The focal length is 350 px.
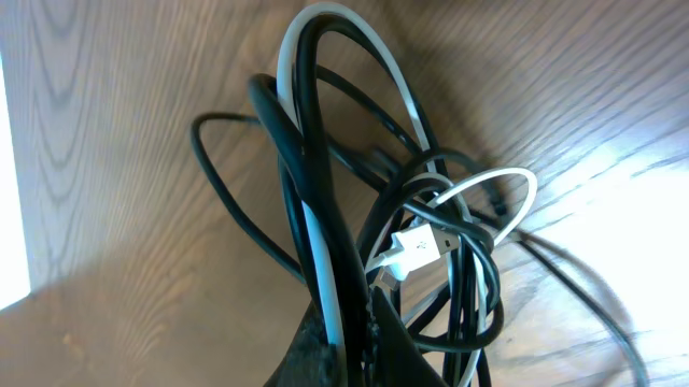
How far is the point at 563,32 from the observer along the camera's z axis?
14.8cm

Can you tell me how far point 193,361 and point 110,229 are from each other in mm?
224

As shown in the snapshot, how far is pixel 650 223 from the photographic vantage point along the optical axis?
0.162 metres

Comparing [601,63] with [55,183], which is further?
[55,183]

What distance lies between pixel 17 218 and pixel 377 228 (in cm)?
78.5

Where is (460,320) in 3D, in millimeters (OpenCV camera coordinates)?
(52, 56, 151)

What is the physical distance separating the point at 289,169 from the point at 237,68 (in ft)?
0.628

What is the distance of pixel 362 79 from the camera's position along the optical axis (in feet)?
0.664

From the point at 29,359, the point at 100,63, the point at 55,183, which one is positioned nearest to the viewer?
the point at 100,63

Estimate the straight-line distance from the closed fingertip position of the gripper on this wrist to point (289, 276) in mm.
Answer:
227

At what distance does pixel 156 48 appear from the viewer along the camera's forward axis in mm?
274

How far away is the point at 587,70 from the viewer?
0.149m

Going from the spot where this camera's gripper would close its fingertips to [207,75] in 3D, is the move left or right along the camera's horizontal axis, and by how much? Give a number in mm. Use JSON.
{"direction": "left", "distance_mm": 100}

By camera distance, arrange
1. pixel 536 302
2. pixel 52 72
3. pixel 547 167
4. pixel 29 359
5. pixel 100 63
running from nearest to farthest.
pixel 547 167, pixel 536 302, pixel 100 63, pixel 52 72, pixel 29 359

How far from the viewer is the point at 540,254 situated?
19.4cm

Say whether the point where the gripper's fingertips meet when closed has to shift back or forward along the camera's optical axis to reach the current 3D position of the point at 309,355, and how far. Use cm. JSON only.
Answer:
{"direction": "back", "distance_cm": 3.3}

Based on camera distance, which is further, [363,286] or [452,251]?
[452,251]

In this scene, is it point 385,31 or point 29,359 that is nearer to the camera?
point 385,31

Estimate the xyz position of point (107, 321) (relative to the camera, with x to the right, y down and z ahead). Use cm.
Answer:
(-42.7, 23.8, 63.1)

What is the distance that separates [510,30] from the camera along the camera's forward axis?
0.157 metres

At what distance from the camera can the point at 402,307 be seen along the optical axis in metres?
0.260

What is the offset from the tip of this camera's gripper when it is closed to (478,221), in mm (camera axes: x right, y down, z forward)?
(79, -18, 106)

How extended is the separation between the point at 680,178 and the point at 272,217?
0.249m

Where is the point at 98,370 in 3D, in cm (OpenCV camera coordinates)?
(-57.3, 42.2, 81.5)

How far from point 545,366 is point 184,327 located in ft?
1.417

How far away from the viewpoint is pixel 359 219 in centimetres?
24.6

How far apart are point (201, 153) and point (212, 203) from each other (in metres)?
0.052
